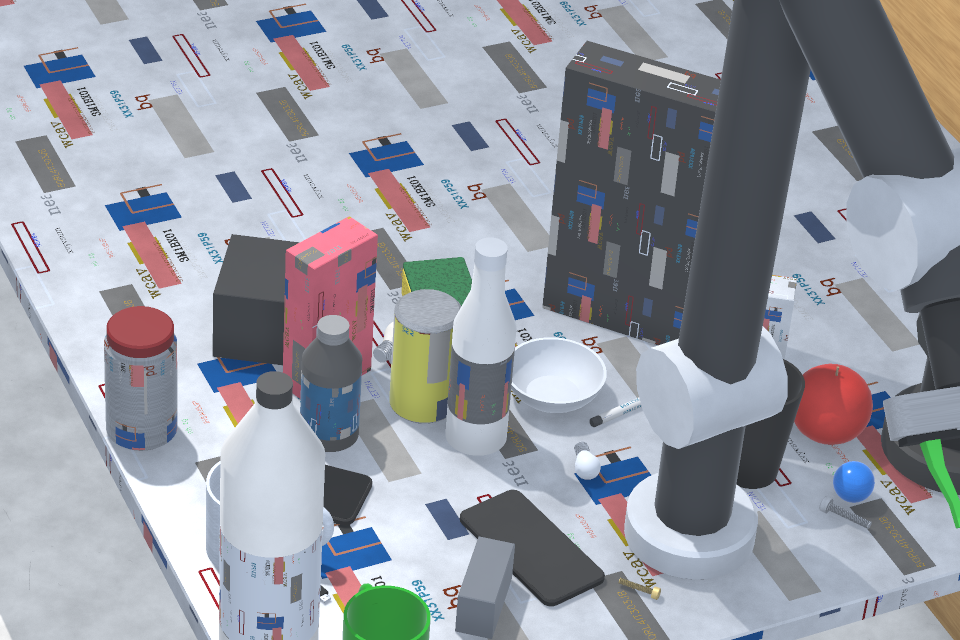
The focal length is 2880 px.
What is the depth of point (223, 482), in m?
2.41
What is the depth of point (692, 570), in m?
2.65
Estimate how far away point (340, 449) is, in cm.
277.6
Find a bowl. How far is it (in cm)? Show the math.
Pixel: (556, 374)
Edges: (513, 371), (605, 379)
Size in pixels = sqrt((605 - 513)^2 + (379 - 371)^2) = 92 px
Real size: about 9.2 cm
Depth = focal length * real size / size in pixels = 2880 * 9.2 / 92 = 288.0 cm
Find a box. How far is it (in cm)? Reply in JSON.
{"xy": [627, 191], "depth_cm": 283.7}
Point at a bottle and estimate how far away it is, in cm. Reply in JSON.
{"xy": [332, 385], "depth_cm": 272.2}
